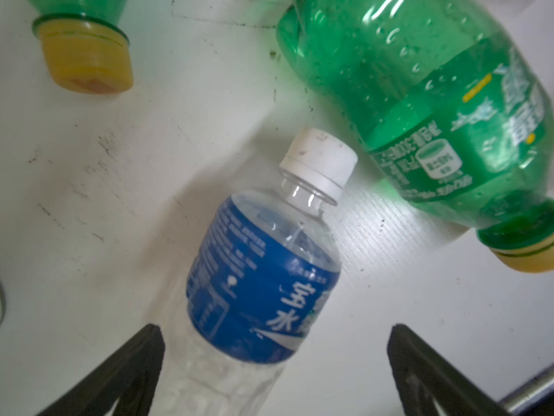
> From the camera's viewpoint, on which side of the yellow cap seen at column 540, row 256 is the white cap seen at column 320, row 162 not located: right or left?
right
> Turn the image a quarter turn anticlockwise: which of the white cap seen at column 320, row 162 or the yellow cap seen at column 540, row 256 is then nearer the left-hand edge?
the white cap
> Suppose the robot is aiming for the yellow cap seen at column 540, row 256 but is positioned above the white cap seen at column 320, row 162 by mistake. To fix this, should it move left or right?
right
> Scanning this photo from top to bottom, which of the white cap seen at column 320, row 162 or the yellow cap seen at column 540, row 256 do you reach last?
the yellow cap
